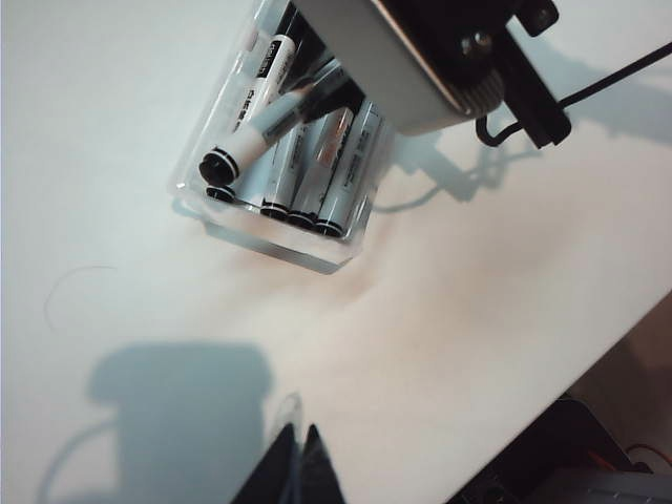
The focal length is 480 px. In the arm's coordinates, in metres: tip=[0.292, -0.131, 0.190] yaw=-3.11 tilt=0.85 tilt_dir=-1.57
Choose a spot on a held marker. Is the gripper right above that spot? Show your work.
Held marker: pixel (258, 131)
Going straight down, the gripper lands at: (312, 432)
Error right in the picture ≈ -0.026 m
Error up in the picture ≈ 0.120 m
Picture right, in the arm's axes = (cos(yaw), sin(yaw)) = (cos(-3.11), sin(-3.11)) = (-1.000, -0.032)
Picture up, in the arm's axes = (-sin(yaw), cos(yaw)) = (0.032, -1.000)
Move = error right × picture right + error up × picture up = -0.026 × (-1.000, -0.032) + 0.120 × (0.032, -1.000) = (0.030, -0.119) m
Goal = tip + move = (0.292, -0.131) + (0.030, -0.119) = (0.322, -0.250) m
Length of the move = √(0.030² + (-0.119)²) = 0.123 m
Lined up (within 0.02 m)? 0.123 ≥ 0.02, so no
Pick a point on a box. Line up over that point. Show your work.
Box: pixel (315, 252)
Going straight down, the gripper lands at: (312, 432)
Error right in the picture ≈ -0.001 m
Error up in the picture ≈ 0.086 m
Picture right, in the arm's axes = (cos(yaw), sin(yaw)) = (cos(-3.11), sin(-3.11)) = (-1.000, -0.032)
Picture up, in the arm's axes = (-sin(yaw), cos(yaw)) = (0.032, -1.000)
Move = error right × picture right + error up × picture up = -0.001 × (-1.000, -0.032) + 0.086 × (0.032, -1.000) = (0.004, -0.086) m
Goal = tip + move = (0.292, -0.131) + (0.004, -0.086) = (0.296, -0.217) m
Length of the move = √(0.004² + (-0.086)²) = 0.086 m
Already lined up (within 0.02 m)? 0.086 ≥ 0.02, so no
